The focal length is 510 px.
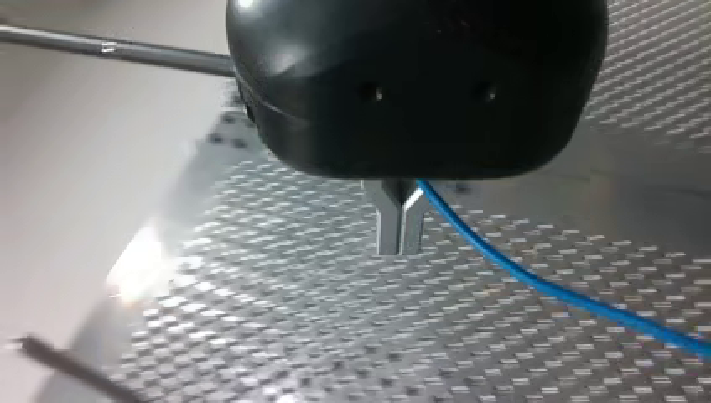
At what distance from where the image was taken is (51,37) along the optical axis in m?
0.758

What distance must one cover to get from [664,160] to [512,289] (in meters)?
0.197

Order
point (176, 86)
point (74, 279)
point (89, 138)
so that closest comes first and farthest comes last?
1. point (74, 279)
2. point (89, 138)
3. point (176, 86)

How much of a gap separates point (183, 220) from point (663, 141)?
464 mm

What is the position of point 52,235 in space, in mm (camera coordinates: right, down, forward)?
(-319, 19, 529)

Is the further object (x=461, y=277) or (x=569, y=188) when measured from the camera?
(x=569, y=188)

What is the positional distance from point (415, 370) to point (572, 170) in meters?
0.239

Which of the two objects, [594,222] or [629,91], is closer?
[594,222]

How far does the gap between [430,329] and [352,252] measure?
3.88 inches

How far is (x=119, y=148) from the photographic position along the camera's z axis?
23.85 inches

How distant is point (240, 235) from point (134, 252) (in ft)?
0.338

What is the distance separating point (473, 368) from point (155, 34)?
0.642 m

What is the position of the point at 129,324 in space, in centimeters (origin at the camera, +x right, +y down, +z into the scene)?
(-20.0, 9.3, 44.3)

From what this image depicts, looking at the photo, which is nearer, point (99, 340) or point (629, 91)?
point (99, 340)

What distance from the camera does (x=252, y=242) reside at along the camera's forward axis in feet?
1.561

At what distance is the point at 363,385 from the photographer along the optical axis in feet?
1.266

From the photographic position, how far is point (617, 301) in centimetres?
39.6

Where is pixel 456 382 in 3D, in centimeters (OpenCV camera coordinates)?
(7.1, 12.2, 37.8)

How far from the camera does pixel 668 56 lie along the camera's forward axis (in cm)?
54.3

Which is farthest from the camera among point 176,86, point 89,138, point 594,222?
point 176,86

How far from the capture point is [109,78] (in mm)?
691

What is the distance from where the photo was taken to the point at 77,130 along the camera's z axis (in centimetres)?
63.1

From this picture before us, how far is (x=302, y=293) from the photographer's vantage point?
438mm
